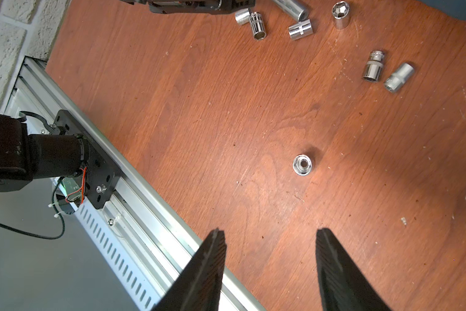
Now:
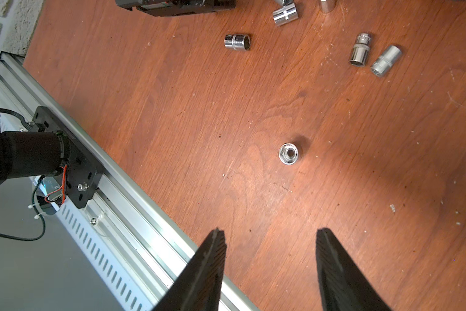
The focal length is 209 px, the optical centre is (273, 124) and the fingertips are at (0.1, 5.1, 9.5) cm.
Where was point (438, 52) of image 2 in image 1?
[451, 71]
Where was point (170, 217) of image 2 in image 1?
[184, 221]
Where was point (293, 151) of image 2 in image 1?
[307, 162]
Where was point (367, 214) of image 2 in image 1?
[378, 225]
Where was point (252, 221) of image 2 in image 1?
[265, 228]
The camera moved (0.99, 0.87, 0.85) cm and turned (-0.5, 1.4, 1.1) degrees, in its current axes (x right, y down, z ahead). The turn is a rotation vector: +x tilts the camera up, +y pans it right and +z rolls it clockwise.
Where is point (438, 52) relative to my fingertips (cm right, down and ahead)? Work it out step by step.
In image 1: (451, 71)
Lens distortion: small, but non-square pixels can throw off triangulation
Depth by eye ~ 17.9 cm
Right of the camera ~ 14.2 cm
Down from the camera ~ -5.8 cm
Offset = (right, down, depth) - fingertips = (14.2, -5.8, 17.9) - (0.1, 5.1, 9.5) = (14.1, -10.9, 8.4) cm
Is that point where the fingertips would close? no
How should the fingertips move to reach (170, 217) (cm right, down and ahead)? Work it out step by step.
In image 1: (184, 221)
Lens distortion: small, but non-square pixels can throw off triangulation
Depth by eye ~ 26.3 cm
Right of the camera ~ -13.1 cm
Down from the camera ~ 10.9 cm
Offset = (right, down, depth) - fingertips = (-13.1, 10.9, 26.3) - (0.1, 5.1, 9.5) = (-13.2, 5.8, 16.8) cm
Is that point where the fingertips would close? no
